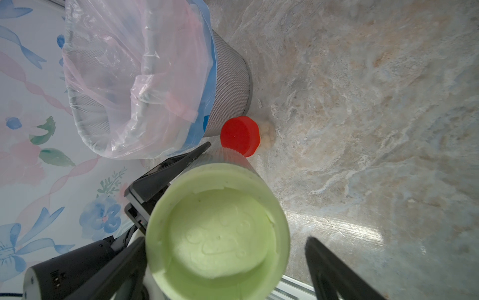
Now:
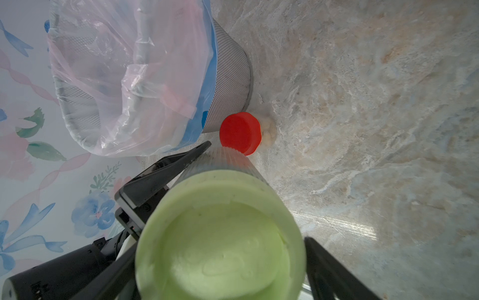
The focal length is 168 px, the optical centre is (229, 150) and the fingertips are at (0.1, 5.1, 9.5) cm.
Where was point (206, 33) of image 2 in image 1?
[206, 45]
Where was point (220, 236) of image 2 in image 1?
[217, 217]
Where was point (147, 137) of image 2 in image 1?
[153, 140]
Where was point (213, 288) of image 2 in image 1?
[212, 266]
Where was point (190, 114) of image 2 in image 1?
[192, 118]
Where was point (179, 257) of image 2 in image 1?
[182, 238]
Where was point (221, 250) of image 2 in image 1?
[217, 231]
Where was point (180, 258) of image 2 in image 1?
[183, 239]
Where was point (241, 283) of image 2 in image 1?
[236, 261]
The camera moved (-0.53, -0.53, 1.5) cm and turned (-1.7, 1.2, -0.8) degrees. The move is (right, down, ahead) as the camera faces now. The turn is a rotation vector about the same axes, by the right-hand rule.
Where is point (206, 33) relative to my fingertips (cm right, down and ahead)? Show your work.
Same point in image 1: (206, 45)
Lens distortion: small
Corrected for the turn = (206, 45) rotated by (1.7, -1.2, 0.8) degrees = (203, 37)
Shift in y = 37 − 33 = 4 px, too small to triangulate
Estimated depth ≈ 21.0 cm
Right of the camera ≈ -2.8 cm
Down from the camera ≈ -13.6 cm
Offset = (right, down, depth) − fingertips = (-2.8, -13.6, 21.0) − (0.1, 5.1, 9.5) = (-2.9, -18.7, 11.5) cm
Would the fingertips close on that exact spot? no
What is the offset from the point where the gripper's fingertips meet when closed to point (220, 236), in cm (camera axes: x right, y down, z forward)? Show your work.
Same point in image 1: (217, 217)
Lens distortion: small
Corrected for the turn = (217, 217) rotated by (1.7, -1.2, 0.8) degrees = (213, 211)
Shift in y = 211 − 236 = -25 px
Pixels from centre = 211 − 150 = 61 px
Depth = (focal length × move down − pixels from centre × move ahead) ÷ shift = (168 × (-0.53) − 61 × 1.5) ÷ (-25) = (-89.04 − 91.5) ÷ (-25) = -180.54 ÷ (-25) = 7.2 cm
Right of the camera ≈ -0.4 cm
Down from the camera ≈ 3.4 cm
Offset = (right, down, depth) − fingertips = (-0.4, 3.4, 7.2) − (0.1, 5.1, 9.5) = (-0.5, -1.7, -2.3) cm
Would the fingertips close on that exact spot? no
